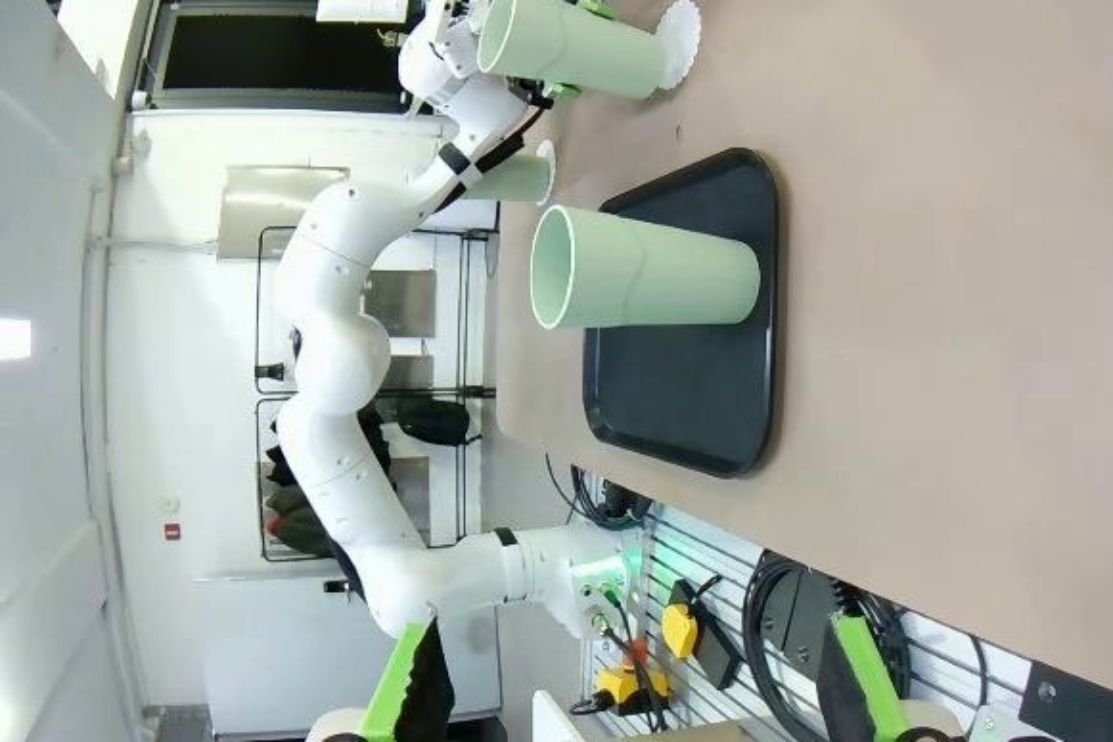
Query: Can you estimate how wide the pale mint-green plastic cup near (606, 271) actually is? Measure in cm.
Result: 7.3
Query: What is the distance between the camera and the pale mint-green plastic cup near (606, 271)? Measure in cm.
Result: 44.8
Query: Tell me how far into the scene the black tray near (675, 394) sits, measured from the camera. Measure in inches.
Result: 25.1
